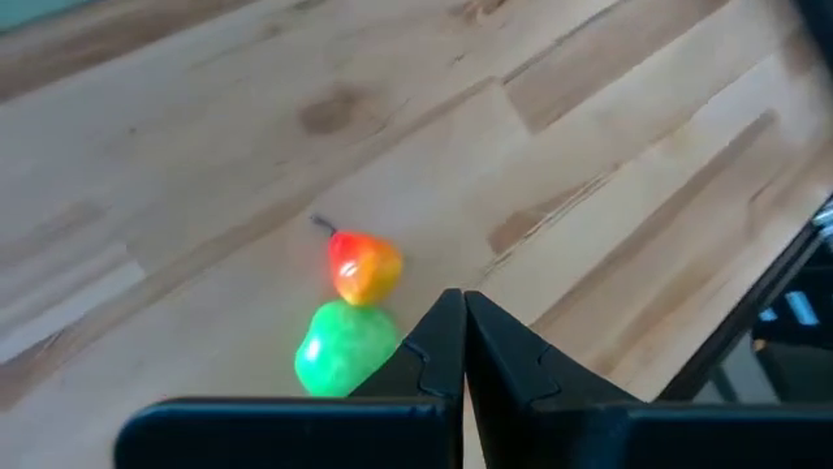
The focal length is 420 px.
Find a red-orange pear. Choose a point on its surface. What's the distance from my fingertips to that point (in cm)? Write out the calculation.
Where the fingertips would meet: pixel (458, 312), depth ≈ 11.0 cm
Red-orange pear: pixel (363, 265), depth ≈ 18.2 cm
Forward = object depth - fingertip depth = 18.2 - 11.0 = 7.2 cm
Right of the fingertips ≈ -3.4 cm
Down from the fingertips ≈ -0.7 cm
Distance = √(forward² + right² + down²) = √(7.2² + (-3.4)² + (-0.7)²) = 8.0 cm
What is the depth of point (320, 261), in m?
0.20
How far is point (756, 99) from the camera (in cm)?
32.7
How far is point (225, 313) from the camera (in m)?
0.19
